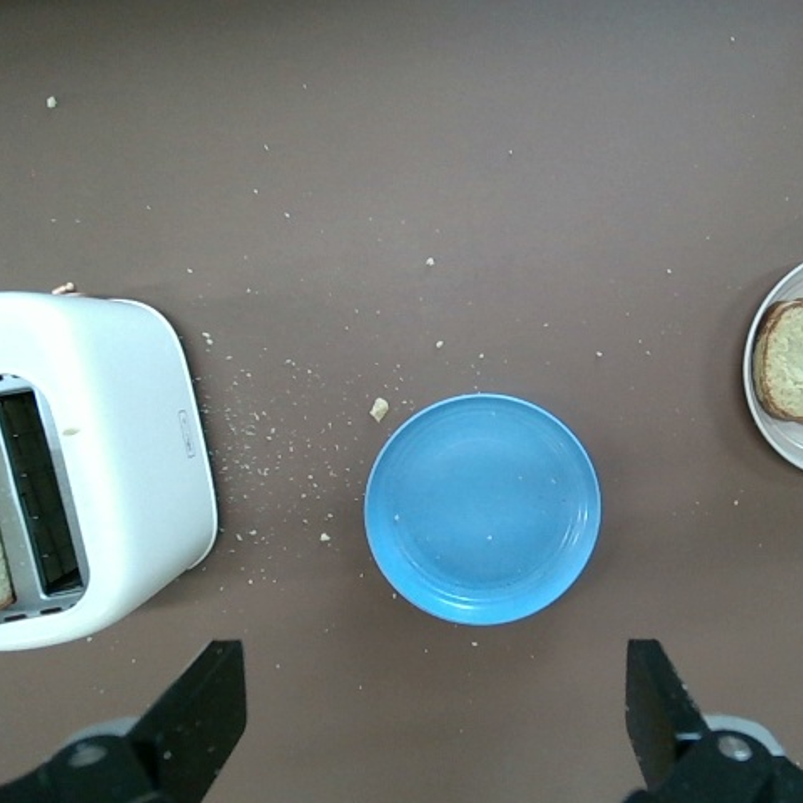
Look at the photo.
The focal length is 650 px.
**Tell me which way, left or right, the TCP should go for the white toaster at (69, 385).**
left

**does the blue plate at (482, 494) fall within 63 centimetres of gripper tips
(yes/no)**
yes

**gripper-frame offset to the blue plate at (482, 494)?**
right 1.3 centimetres, down 4.6 centimetres, forward 39.2 centimetres

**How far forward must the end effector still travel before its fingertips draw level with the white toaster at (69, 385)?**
22.5 centimetres

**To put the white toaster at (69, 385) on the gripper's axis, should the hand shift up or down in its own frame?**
up

